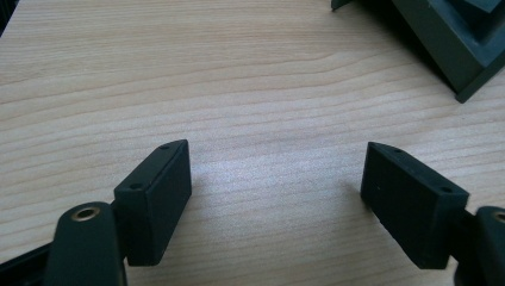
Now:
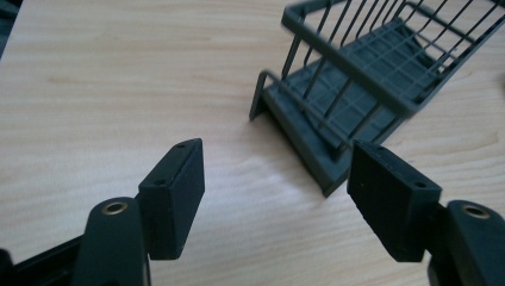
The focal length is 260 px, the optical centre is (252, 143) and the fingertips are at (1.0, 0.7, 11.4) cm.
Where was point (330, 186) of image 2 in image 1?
[473, 80]
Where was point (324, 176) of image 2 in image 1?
[467, 61]
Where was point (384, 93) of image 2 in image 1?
out of view
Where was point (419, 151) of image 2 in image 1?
out of view
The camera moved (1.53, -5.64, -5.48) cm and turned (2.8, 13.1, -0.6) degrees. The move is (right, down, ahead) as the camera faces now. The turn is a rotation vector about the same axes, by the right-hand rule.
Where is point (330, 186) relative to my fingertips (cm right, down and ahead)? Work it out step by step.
In image 1: (473, 80)
Lens distortion: small
Without the rotation = (473, 80) rotated by (-2.8, -13.1, 0.6) degrees = (385, 103)
Disparity in y = 103 - 186 = -83 px
Pixels from centre = 103 - 143 = -40 px
Depth = (focal length * move down - pixels from centre * move ahead) / disparity = (260 * (-5.64) - (-40) * (-5.48)) / (-83) = (-1466.4 - 219.2) / (-83) = -1685.6 / (-83) = 20.3 cm
Right of the camera = (x - centre x) * depth / focal length = (330 - 252) * 20.3 / 260 = 6.1 cm
Down from the camera = (y - centre y) * depth / focal length = (186 - 143) * 20.3 / 260 = 3.4 cm
Offset = (right, down, depth) - fingertips = (6.1, 3.4, 20.3) - (1.0, 0.7, 11.4) = (5.1, 2.7, 8.9) cm
Between the fingers? no
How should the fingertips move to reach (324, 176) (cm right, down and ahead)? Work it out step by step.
In image 1: (467, 61)
Lens distortion: small
Without the rotation = (467, 61) rotated by (-2.8, -13.1, 0.6) degrees = (380, 87)
Disparity in y = 87 - 176 = -89 px
Pixels from centre = 87 - 143 = -56 px
Depth = (focal length * move down - pixels from centre * move ahead) / disparity = (260 * (-5.64) - (-56) * (-5.48)) / (-89) = (-1466.4 - 306.88) / (-89) = -1773.28 / (-89) = 19.9 cm
Right of the camera = (x - centre x) * depth / focal length = (324 - 252) * 19.9 / 260 = 5.5 cm
Down from the camera = (y - centre y) * depth / focal length = (176 - 143) * 19.9 / 260 = 2.5 cm
Offset = (right, down, depth) - fingertips = (5.5, 2.5, 19.9) - (1.0, 0.7, 11.4) = (4.5, 1.8, 8.5) cm
Between the fingers? no
